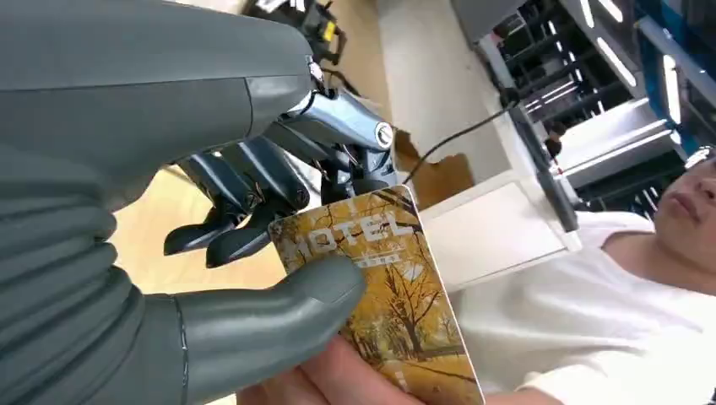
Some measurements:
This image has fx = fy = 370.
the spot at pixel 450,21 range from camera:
888 millimetres
